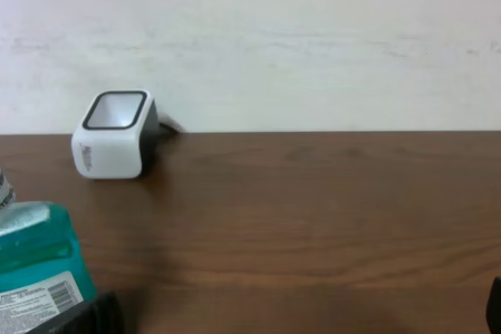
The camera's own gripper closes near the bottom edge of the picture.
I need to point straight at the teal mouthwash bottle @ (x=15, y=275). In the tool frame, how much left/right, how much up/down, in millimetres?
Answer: 147 millimetres left and 49 millimetres down.
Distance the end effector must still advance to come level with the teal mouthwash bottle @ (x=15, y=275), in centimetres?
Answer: ~7.7 centimetres.
